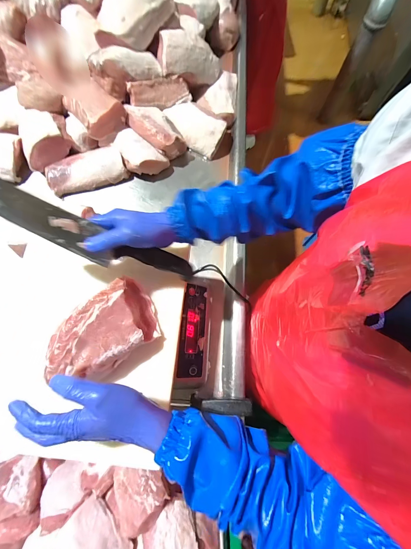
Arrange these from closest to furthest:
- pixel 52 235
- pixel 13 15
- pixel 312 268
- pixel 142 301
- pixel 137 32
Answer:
pixel 312 268
pixel 52 235
pixel 142 301
pixel 137 32
pixel 13 15

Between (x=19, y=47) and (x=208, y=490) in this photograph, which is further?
(x=19, y=47)

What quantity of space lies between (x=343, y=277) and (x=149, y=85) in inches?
28.93

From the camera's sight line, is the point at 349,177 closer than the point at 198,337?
Yes

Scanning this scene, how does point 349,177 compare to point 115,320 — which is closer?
point 349,177

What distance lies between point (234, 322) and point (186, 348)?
12.5cm

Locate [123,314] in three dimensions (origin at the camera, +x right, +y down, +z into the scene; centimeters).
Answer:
(-12.1, 5.9, 35.7)

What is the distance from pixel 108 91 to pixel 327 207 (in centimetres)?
66.2

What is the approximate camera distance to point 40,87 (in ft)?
2.020

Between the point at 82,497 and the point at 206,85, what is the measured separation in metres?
1.137

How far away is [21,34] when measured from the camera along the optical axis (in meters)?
0.712

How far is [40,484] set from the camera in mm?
612

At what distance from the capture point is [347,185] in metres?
0.286

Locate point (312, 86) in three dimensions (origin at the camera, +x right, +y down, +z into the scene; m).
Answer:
(0.810, -1.423, 1.842)

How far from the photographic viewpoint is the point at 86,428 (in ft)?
0.866

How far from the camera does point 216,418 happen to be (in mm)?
312

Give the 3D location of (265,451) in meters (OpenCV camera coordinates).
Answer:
(0.068, 0.201, 0.276)

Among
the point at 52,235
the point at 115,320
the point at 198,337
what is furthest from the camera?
the point at 198,337

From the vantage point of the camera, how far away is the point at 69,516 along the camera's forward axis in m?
0.557

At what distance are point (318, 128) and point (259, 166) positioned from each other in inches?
21.66

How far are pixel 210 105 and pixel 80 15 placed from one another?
39.0cm

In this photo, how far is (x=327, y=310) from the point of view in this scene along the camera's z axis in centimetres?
21.5

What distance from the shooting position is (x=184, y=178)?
2.244 ft
